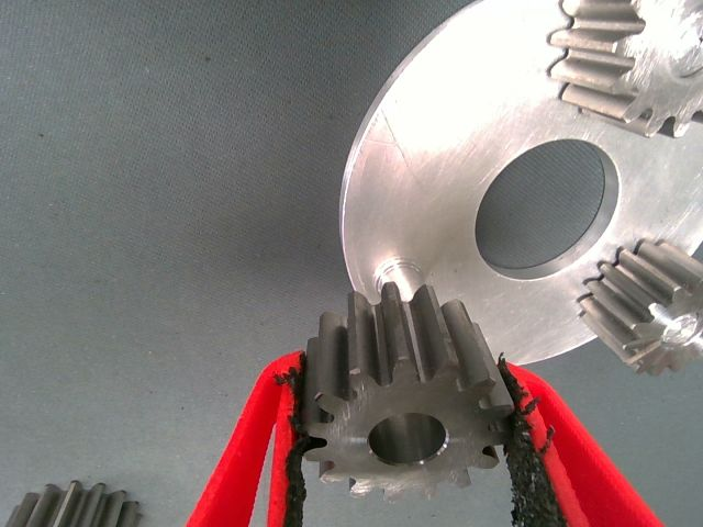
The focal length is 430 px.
Seen from the camera, the plate near <439, 164> lies further off than the smaller gear near <402, 401> by about 5.3 centimetres.
